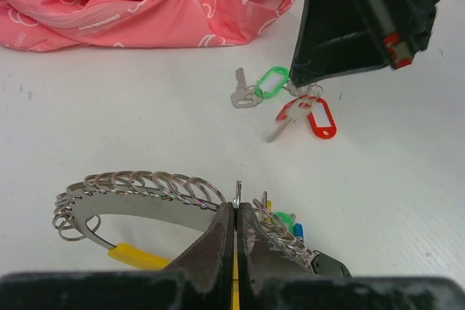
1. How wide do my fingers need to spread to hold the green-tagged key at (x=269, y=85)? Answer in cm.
roughly 2.2 cm
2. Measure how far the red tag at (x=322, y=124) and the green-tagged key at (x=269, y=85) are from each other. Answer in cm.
Straight line: 6.5 cm.
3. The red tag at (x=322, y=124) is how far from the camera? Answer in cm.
Roughly 29.7 cm from the viewpoint.
